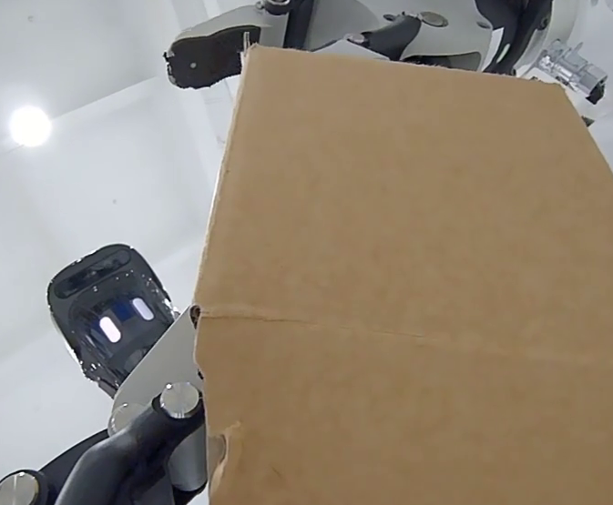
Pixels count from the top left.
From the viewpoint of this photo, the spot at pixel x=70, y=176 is 3.60m away.
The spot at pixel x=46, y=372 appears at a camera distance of 3.74m.
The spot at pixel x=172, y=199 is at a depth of 4.02m.
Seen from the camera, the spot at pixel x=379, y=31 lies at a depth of 0.16m.
